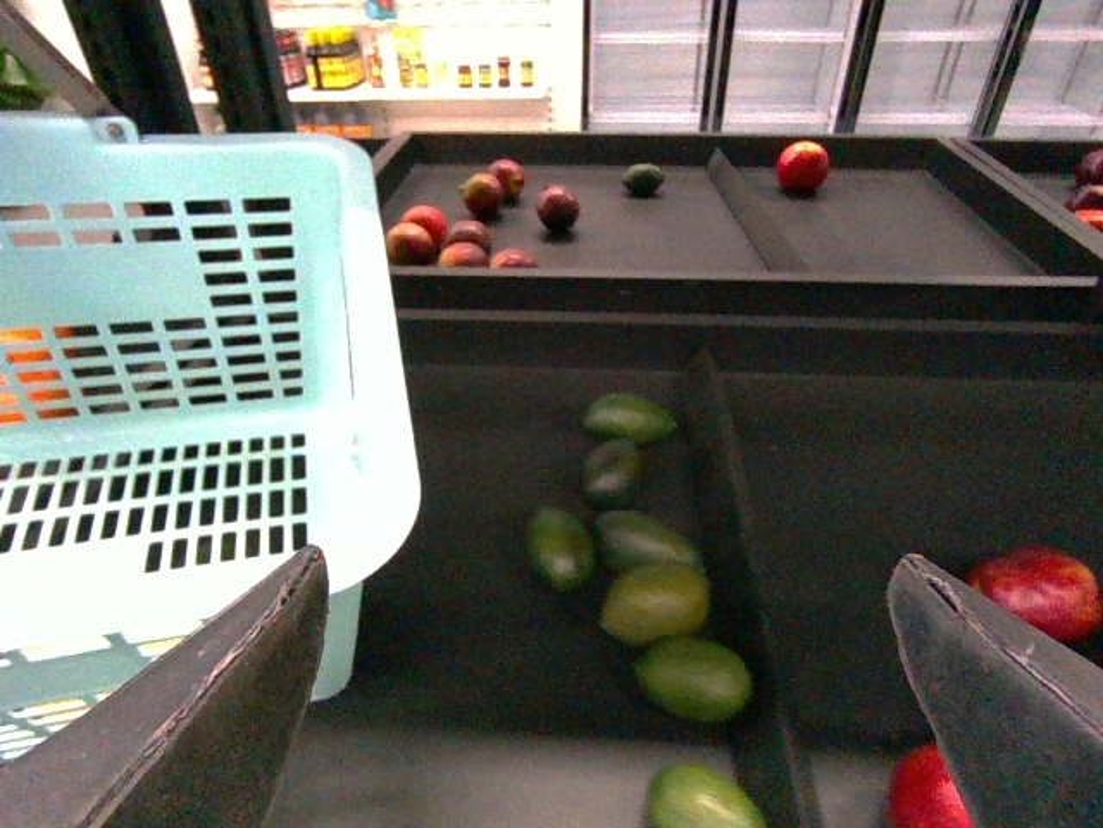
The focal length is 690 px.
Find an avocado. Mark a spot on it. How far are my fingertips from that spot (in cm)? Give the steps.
Where the fingertips would meet: at (605, 576), depth ≈ 10.0 cm
Avocado: at (693, 678), depth ≈ 46.8 cm
Ahead = object depth - fingertip depth = 46.8 - 10.0 = 36.8 cm
Right of the fingertips ≈ 8.9 cm
Down from the fingertips ≈ 15.3 cm
Distance = sqrt(ahead^2 + right^2 + down^2) = sqrt(36.8^2 + 8.9^2 + 15.3^2) = 40.8 cm
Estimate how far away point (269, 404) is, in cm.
48.4
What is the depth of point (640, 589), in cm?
51.9
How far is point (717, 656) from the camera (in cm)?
47.9
